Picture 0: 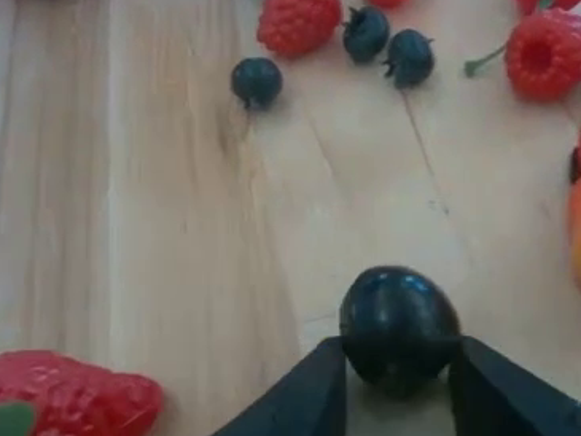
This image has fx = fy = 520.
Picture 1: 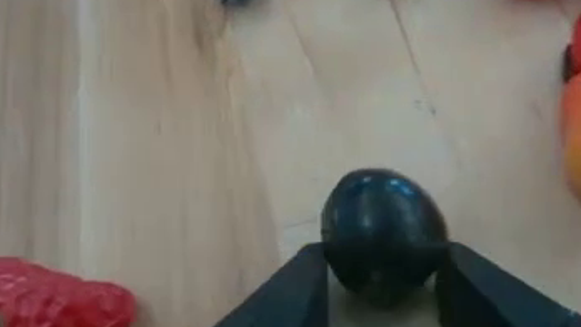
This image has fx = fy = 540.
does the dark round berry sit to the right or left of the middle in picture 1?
Right.
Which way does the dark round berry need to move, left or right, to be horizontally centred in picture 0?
Left.
